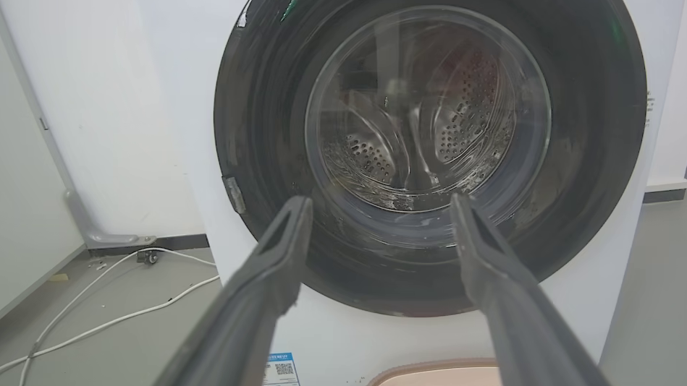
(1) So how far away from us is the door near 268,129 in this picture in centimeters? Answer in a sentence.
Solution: From the lens, the door near 268,129 is about 42.7 cm away.
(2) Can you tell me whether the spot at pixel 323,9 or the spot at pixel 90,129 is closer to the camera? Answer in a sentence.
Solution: Of the two, the spot at pixel 323,9 and the spot at pixel 90,129, the one nearest the camera is the spot at pixel 323,9.
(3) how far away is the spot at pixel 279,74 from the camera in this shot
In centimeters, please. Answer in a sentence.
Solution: From the viewpoint of this photo, the spot at pixel 279,74 is 39.9 cm away.
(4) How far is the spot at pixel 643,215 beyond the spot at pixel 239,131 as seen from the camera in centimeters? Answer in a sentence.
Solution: The depth offset of the spot at pixel 643,215 relative to the spot at pixel 239,131 is 60.4 cm.
